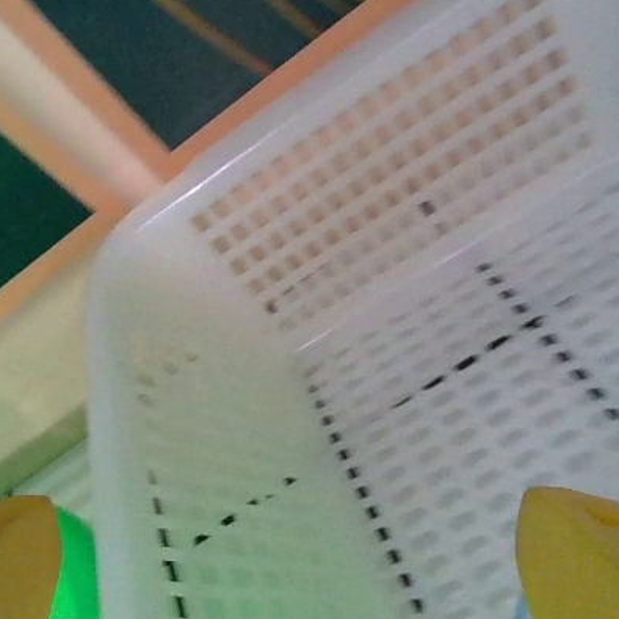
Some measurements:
Along the image's horizontal axis, which side of the white basket @ (394, 314) do the jaws fall on?
(A) right (B) left

B

Will moving the gripper forward by 110 millimeters undershoot the white basket @ (394, 314) at the fingertips?
(A) Yes (B) No

A

